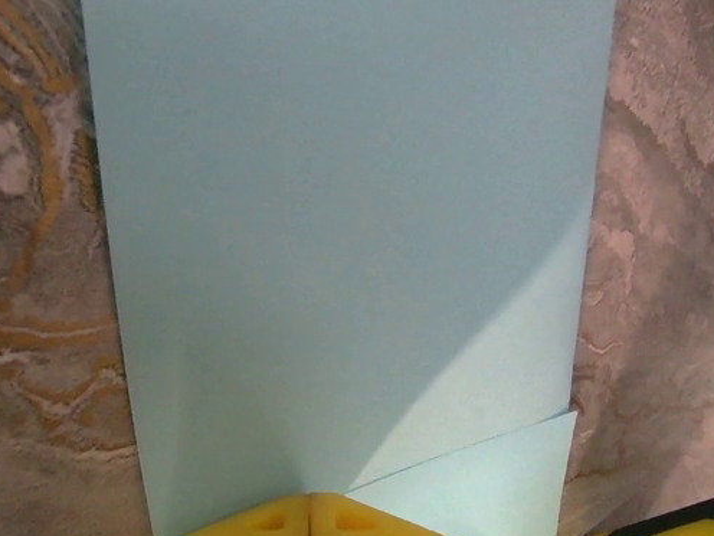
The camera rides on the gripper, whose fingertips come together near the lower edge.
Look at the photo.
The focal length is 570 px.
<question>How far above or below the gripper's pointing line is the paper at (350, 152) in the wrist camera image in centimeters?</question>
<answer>5.6 up</answer>
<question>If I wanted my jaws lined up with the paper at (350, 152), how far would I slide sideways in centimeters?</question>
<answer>0.7 right</answer>
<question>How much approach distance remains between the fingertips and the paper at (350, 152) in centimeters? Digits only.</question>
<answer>2.1</answer>
